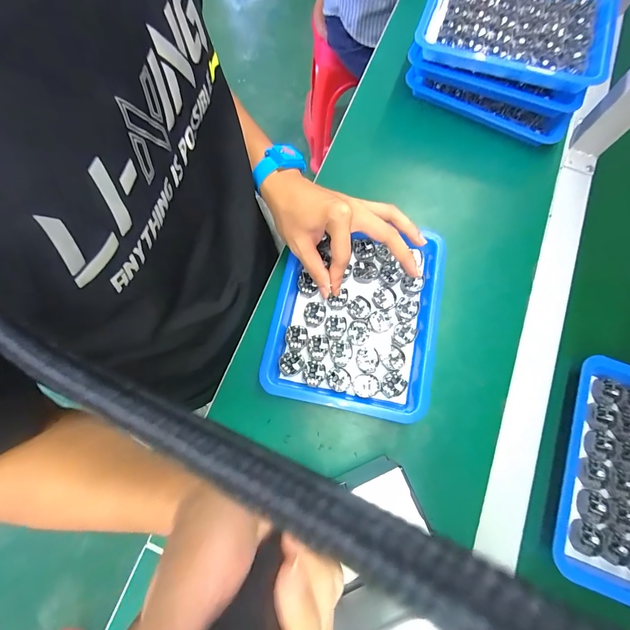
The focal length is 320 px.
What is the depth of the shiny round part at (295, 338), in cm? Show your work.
Edge pixels: (297, 325), (297, 351)
Real size ≈ 2.9 cm
Apparent size = 351 - 325 = 26 px
Depth = focal length × real size / apparent size = 320 × 2.9 / 26 = 35.7 cm
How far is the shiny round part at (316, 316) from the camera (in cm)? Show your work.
Edge pixels: (314, 301), (314, 327)
Real size ≈ 3.0 cm
Apparent size = 327 - 301 = 26 px
Depth = focal length × real size / apparent size = 320 × 3.0 / 26 = 36.9 cm
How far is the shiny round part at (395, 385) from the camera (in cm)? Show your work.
Edge pixels: (380, 385), (407, 385)
Real size ≈ 2.9 cm
Apparent size = 407 - 380 = 27 px
Depth = focal length × real size / apparent size = 320 × 2.9 / 27 = 34.4 cm
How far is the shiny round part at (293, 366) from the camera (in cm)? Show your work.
Edge pixels: (278, 363), (305, 363)
Real size ≈ 2.9 cm
Apparent size = 305 - 278 = 27 px
Depth = focal length × real size / apparent size = 320 × 2.9 / 27 = 34.4 cm
